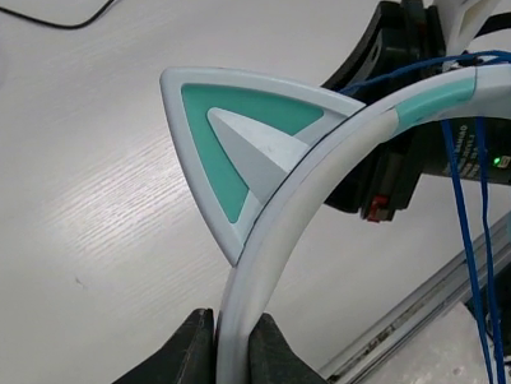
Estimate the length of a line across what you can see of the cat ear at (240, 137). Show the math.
Physical span ≈ 4.4 cm
Edge pixels: (162, 74), (287, 175)
Span in the image = √((287 - 162)² + (175 - 74)²) = 161 px
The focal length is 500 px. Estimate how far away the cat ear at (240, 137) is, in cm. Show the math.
Depth = focal length × physical span / span in the image = 500 × 4.4 / 161 = 13.7 cm
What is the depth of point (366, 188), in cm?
27.3
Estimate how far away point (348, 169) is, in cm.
12.9
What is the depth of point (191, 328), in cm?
12.7
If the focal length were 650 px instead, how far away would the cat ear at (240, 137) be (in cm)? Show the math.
Depth = focal length × physical span / span in the image = 650 × 4.4 / 161 = 17.8 cm
